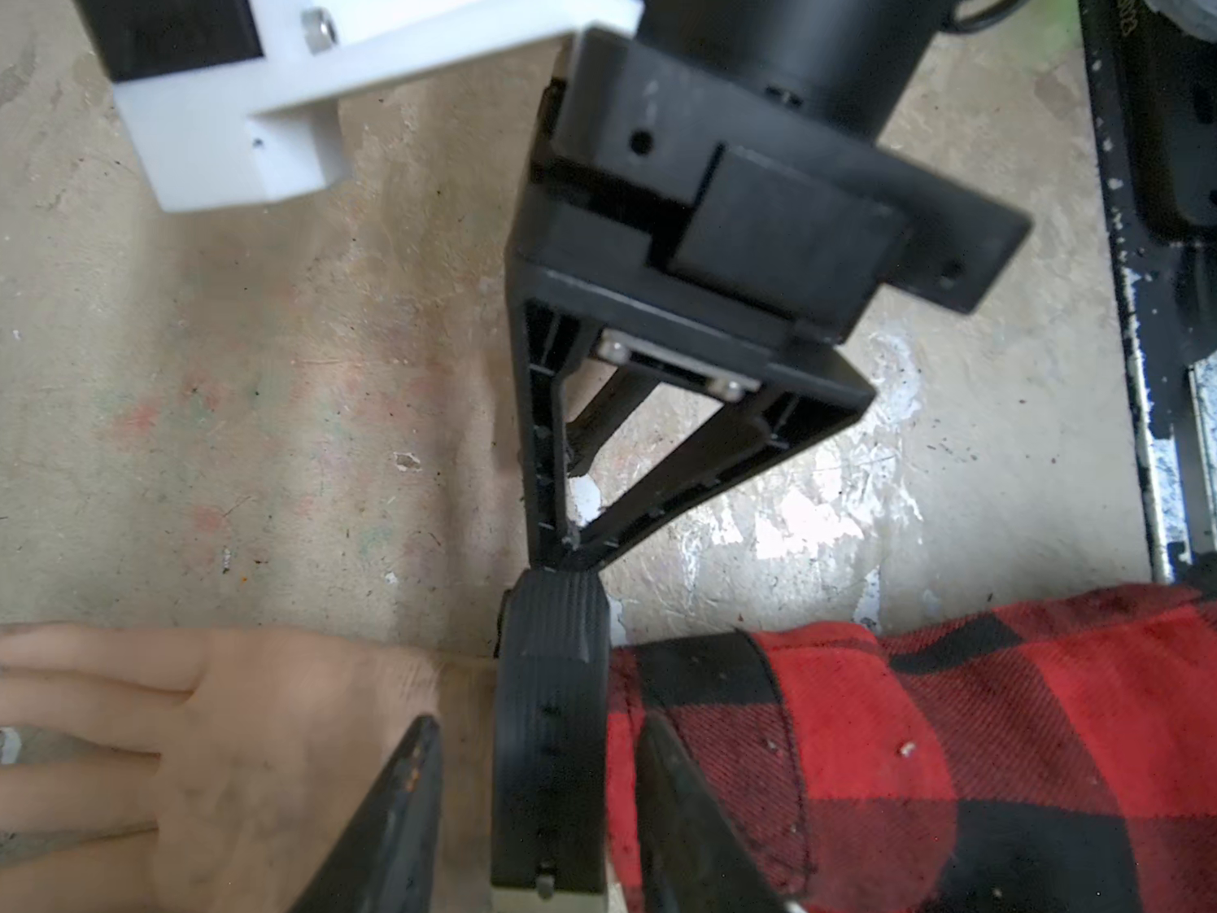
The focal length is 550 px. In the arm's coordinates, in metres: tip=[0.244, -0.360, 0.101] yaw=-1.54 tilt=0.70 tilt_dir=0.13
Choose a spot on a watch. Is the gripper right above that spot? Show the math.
Watch: at (550, 721)
Spot straight below the gripper: (548, 730)
Error right in the image ≈ 0.000 m
Error up in the image ≈ 0.001 m
Image right, in the arm's axes = (cos(yaw), sin(yaw)) = (cos(-1.54), sin(-1.54)) = (0.031, -1.000)
Image up, in the arm's axes = (-sin(yaw), cos(yaw)) = (1.000, 0.031)
Move = error right × image right + error up × image up = 0.000 × (0.031, -1.000) + 0.001 × (1.000, 0.031) = (0.001, 0.000) m
New position = tip + move = (0.244, -0.360) + (0.001, 0.000) = (0.245, -0.360) m
Distance to move = √(0.001² + 0.000²) = 0.001 m
Lined up (within 0.02 m)? 0.001 < 0.02, so yes
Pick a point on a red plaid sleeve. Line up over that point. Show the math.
Red plaid sleeve: at (952, 762)
Spot straight below the gripper: (548, 730)
Error right in the image ≈ 0.092 m
Error up in the image ≈ -0.013 m
Image right, in the arm's axes = (cos(yaw), sin(yaw)) = (cos(-1.54), sin(-1.54)) = (0.031, -1.000)
Image up, in the arm's axes = (-sin(yaw), cos(yaw)) = (1.000, 0.031)
Move = error right × image right + error up × image up = 0.092 × (0.031, -1.000) + (-0.013) × (1.000, 0.031) = (-0.010, -0.092) m
New position = tip + move = (0.244, -0.360) + (-0.010, -0.092) = (0.234, -0.452) m
Distance to move = √((-0.010)² + (-0.092)²) = 0.093 m
Lined up before the move (within 0.02 m)? 0.093 ≥ 0.02, so no
